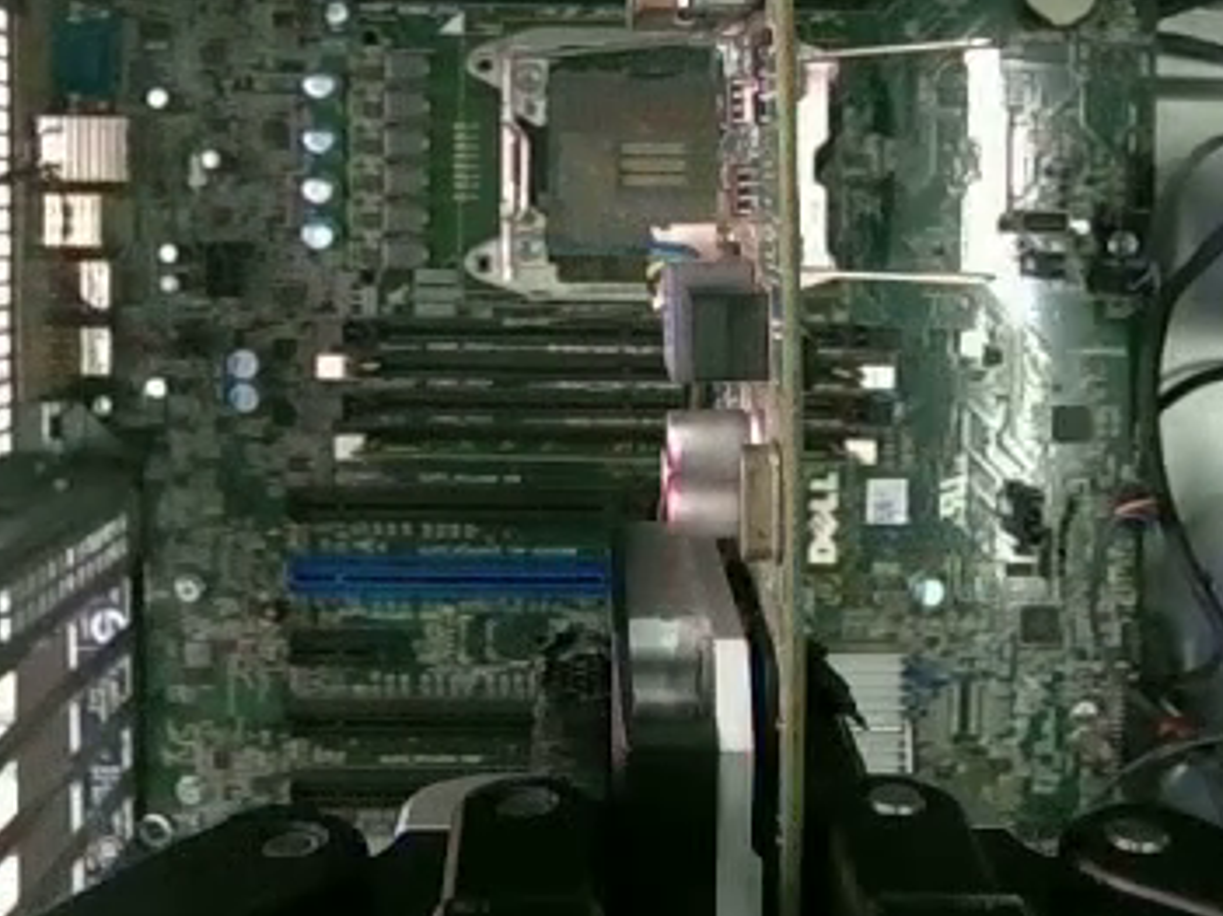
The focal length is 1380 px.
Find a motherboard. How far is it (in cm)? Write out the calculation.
Pixel: (379, 173)
Opposite edges: (50, 328), (1126, 328)
Span in the image = 1126 - 50 = 1076 px
Physical span: about 29.8 cm
Depth = focal length * physical span / span in the image = 1380 * 29.8 / 1076 = 38.2 cm
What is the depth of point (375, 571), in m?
0.39
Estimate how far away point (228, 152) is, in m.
0.38
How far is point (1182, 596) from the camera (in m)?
0.40
